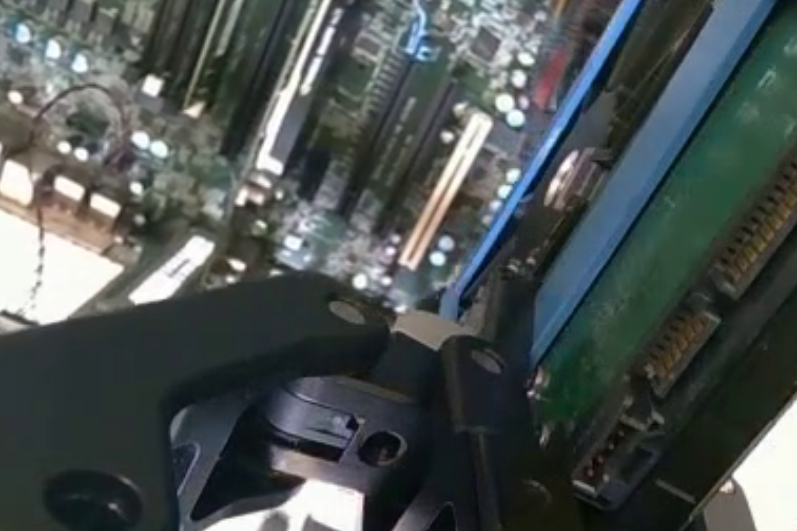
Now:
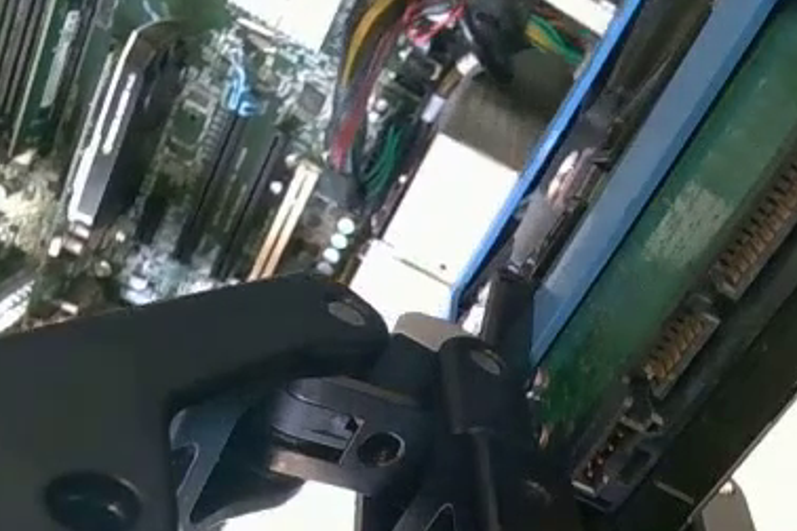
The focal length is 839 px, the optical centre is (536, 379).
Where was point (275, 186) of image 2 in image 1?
[445, 136]
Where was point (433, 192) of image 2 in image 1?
hidden
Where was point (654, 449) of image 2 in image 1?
moved
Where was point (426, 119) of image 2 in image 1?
hidden
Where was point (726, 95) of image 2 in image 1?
on the gripper
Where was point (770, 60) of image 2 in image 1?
on the gripper
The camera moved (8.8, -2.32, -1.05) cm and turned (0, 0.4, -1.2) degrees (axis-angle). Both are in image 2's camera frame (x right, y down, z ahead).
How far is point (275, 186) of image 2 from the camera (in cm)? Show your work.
Match in image 1: (445, 136)
Lens distortion: small
Corrected for the turn = (445, 136) rotated by (0, -0.4, 1.2) degrees = (444, 134)
Shift in x = 444 − 275 = 169 px
Pixels from centre = 444 − 536 = -92 px
Depth = (focal length × move right − pixels from centre × move ahead) / shift = (839 × 8.8 − (-92) × (-1.05)) / 169 = (7383.2 − 96.6) / 169 = 7286.6 / 169 = 43.1 cm
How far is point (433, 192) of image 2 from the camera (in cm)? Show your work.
Match in image 1: hidden, so can't triangulate
Depth by eye ≈ 29.4 cm
